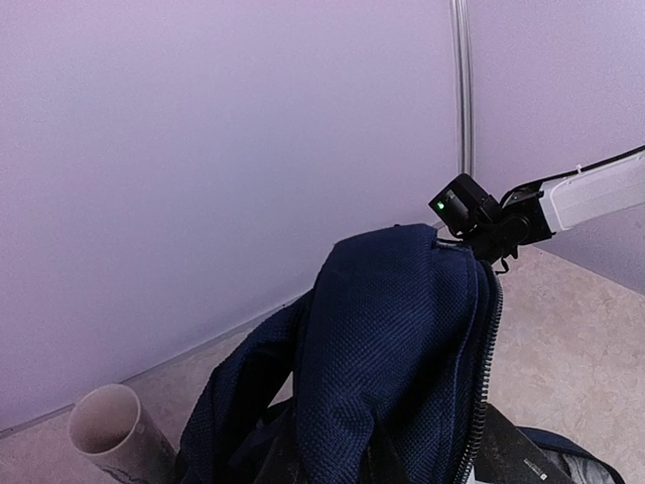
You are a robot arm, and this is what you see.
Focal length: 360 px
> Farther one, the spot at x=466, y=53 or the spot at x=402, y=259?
the spot at x=466, y=53
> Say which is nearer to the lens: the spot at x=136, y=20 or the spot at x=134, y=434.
the spot at x=134, y=434
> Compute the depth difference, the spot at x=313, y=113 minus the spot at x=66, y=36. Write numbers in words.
two hundred forty-five millimetres
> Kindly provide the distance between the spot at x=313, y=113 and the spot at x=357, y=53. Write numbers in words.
one hundred forty millimetres
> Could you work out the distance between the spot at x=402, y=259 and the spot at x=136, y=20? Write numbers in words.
four hundred seventy-four millimetres
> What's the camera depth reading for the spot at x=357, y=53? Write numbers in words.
five hundred sixty millimetres
